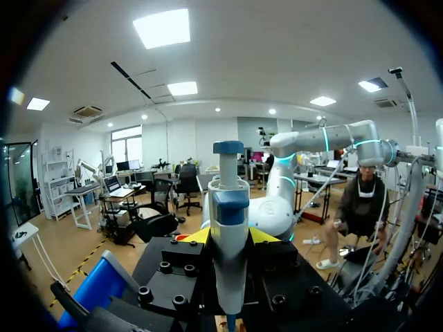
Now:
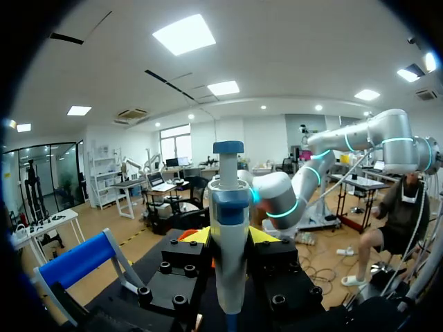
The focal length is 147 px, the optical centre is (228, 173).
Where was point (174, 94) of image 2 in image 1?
[133, 91]
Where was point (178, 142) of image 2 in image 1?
[129, 144]
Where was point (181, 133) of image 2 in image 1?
[132, 134]
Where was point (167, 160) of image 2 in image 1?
[118, 164]
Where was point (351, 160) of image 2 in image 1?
[303, 160]
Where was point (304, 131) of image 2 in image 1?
[261, 133]
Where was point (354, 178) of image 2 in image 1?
[310, 176]
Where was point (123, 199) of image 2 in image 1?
[77, 208]
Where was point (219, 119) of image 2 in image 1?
[172, 120]
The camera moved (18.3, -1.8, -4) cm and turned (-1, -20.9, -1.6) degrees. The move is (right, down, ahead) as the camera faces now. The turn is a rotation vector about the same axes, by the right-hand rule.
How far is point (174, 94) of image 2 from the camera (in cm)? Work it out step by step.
In image 1: (133, 91)
Lens distortion: too large to triangulate
Estimated depth ~ 277.9 cm
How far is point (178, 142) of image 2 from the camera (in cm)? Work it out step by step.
In image 1: (129, 144)
Lens distortion: too large to triangulate
Estimated depth ~ 572.2 cm
